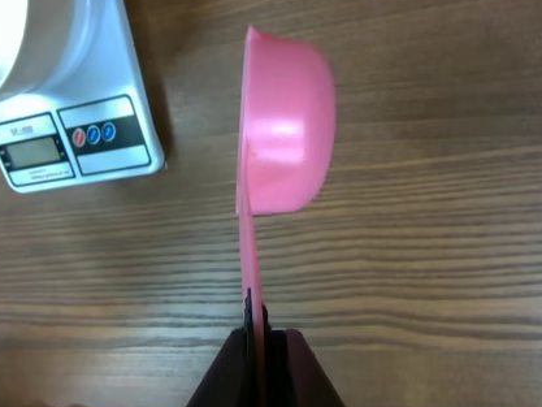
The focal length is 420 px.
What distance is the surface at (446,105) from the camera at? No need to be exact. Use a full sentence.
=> Measured from the camera, the surface at (446,105) is 27 centimetres away.
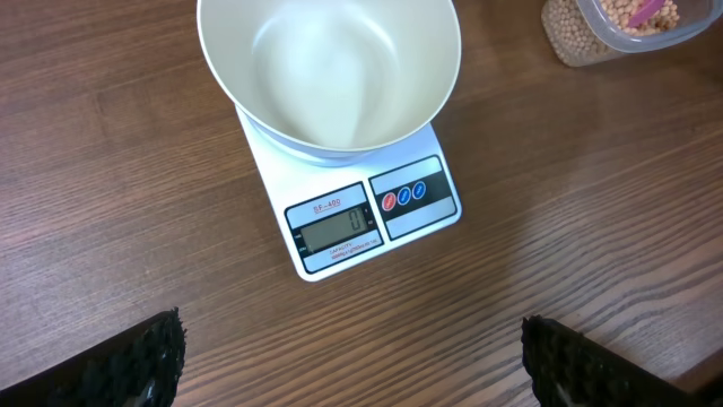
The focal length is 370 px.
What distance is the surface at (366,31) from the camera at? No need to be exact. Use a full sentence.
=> Measured from the camera, the surface at (366,31) is 30 centimetres away.
